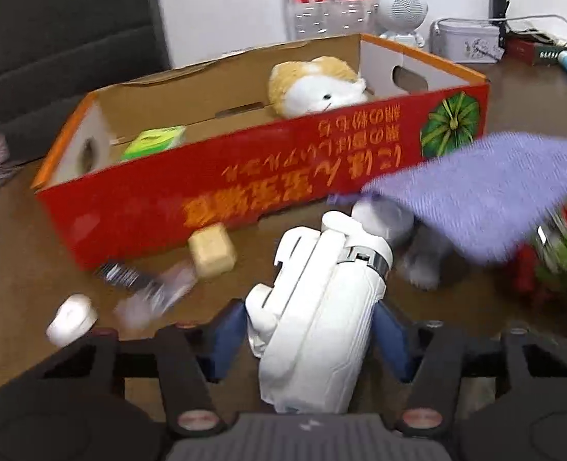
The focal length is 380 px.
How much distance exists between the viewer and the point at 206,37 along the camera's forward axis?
50.4cm

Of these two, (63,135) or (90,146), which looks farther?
(90,146)

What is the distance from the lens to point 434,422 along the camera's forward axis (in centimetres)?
5.8

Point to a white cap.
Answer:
(71,318)

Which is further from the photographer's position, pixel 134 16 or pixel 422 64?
pixel 134 16

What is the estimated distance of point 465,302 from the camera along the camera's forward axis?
18.1 centimetres

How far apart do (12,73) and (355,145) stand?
1.426 ft

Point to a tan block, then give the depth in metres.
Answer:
[212,251], 0.223 metres

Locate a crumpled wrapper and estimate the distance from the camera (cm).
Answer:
[149,289], 21.4 cm

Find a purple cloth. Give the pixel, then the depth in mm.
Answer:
(483, 187), 166 mm

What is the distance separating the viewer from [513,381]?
65 mm

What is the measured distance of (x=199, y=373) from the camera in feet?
0.260

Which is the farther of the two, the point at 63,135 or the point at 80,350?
the point at 63,135

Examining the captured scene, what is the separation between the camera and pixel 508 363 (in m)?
0.072

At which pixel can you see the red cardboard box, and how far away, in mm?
[231, 181], 230 mm

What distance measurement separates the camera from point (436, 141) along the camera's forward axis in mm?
257

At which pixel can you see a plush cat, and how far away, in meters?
(313, 84), 0.327 meters

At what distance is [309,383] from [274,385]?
14 millimetres

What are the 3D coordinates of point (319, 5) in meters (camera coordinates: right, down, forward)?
(0.045, -0.306, 0.457)

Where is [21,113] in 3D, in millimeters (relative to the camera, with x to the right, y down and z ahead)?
(-342, -145, 394)

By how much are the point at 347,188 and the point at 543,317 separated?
15.3cm

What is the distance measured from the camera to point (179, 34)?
49.1cm
